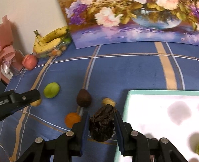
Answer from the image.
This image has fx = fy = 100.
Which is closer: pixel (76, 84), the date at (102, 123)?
Going with the date at (102, 123).
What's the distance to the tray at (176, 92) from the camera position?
15.5 cm, roughly.
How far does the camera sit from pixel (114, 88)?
That's 22.9 cm.
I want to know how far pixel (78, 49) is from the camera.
Its depth is about 38.8 cm.
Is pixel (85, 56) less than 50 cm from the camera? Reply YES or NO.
YES
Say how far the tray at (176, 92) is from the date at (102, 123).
Around 15.3 cm, point to point.
